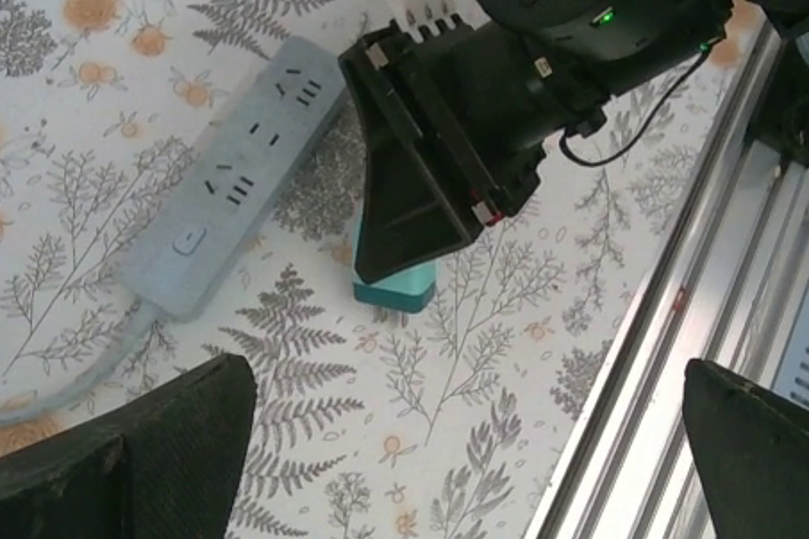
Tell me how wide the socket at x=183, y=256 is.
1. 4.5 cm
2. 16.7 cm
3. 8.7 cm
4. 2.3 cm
1
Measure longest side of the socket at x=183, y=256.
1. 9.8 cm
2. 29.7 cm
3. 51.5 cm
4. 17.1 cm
4
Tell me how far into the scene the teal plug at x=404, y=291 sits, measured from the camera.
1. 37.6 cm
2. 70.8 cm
1
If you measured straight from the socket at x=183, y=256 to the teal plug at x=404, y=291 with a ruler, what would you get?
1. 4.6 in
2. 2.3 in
1
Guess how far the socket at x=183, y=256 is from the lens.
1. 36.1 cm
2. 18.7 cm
1
